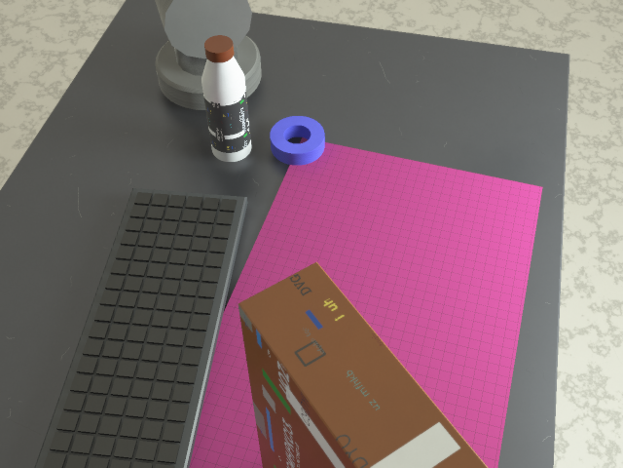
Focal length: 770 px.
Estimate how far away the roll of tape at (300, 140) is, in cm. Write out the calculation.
Actual size ≈ 6.1 cm
Opposite edges: (271, 140), (323, 140)
Size in pixels = 323 - 271 = 52 px
Distance = focal length × actual size / size in pixels = 770 × 6.1 / 52 = 90.3 cm
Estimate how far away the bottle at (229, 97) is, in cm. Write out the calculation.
Actual size ≈ 4.5 cm
Opposite edges: (204, 100), (245, 96)
Size in pixels = √((245 - 204)² + (100 - 96)²) = 41 px
Distance = focal length × actual size / size in pixels = 770 × 4.5 / 41 = 84.5 cm
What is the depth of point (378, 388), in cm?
40.9
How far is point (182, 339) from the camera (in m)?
0.736
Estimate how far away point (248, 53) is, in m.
0.984
